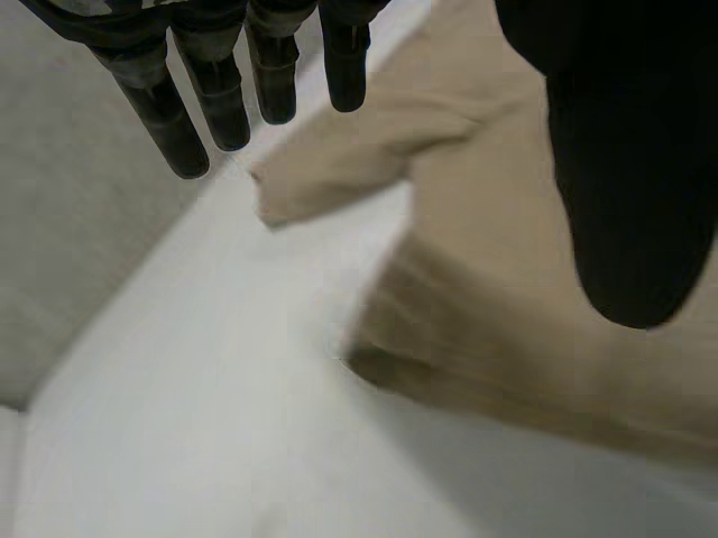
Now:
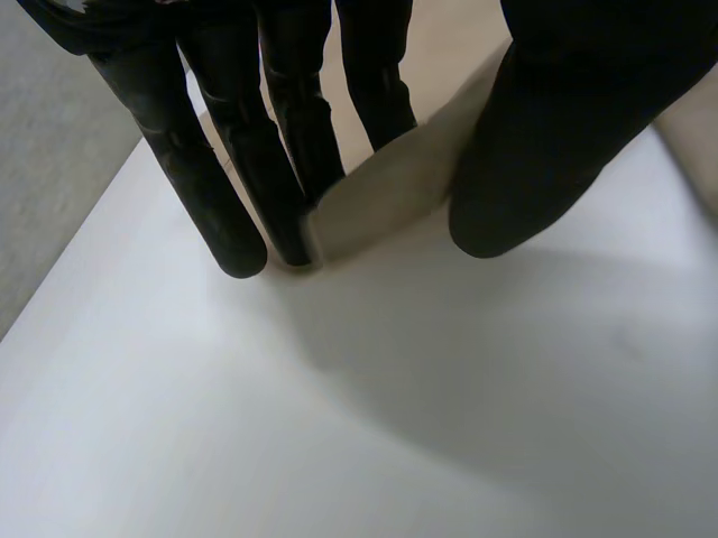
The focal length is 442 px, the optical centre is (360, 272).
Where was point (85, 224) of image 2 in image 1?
[201, 197]
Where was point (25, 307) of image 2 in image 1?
[159, 244]
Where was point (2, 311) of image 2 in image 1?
[147, 243]
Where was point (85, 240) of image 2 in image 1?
[199, 208]
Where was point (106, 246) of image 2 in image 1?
[210, 214]
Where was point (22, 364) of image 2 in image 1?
[156, 277]
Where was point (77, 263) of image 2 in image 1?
[193, 222]
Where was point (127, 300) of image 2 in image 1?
[217, 250]
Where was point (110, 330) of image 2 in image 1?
[205, 265]
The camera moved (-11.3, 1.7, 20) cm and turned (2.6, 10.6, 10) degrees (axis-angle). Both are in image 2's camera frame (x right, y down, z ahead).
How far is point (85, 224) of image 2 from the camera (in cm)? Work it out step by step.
In image 1: (201, 197)
Lens distortion: small
Corrected for the turn = (201, 197) rotated by (-2.6, -10.6, -10) degrees = (92, 250)
Shift in y = 250 - 224 = 26 px
Pixels from centre = 250 - 272 = -22 px
Depth = (focal length * move down - pixels from centre * move ahead) / shift = (442 * 1.7 - (-22) * 20) / 26 = (751.4 - (-440)) / 26 = 1191.4 / 26 = 45.8 cm
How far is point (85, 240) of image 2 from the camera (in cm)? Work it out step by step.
In image 1: (199, 208)
Lens distortion: small
Corrected for the turn = (199, 208) rotated by (-2.6, -10.6, -10) degrees = (92, 262)
Shift in y = 262 - 240 = 22 px
Pixels from centre = 262 - 272 = -10 px
Depth = (focal length * move down - pixels from centre * move ahead) / shift = (442 * 1.7 - (-10) * 20) / 22 = (751.4 - (-200)) / 22 = 951.4 / 22 = 43.2 cm
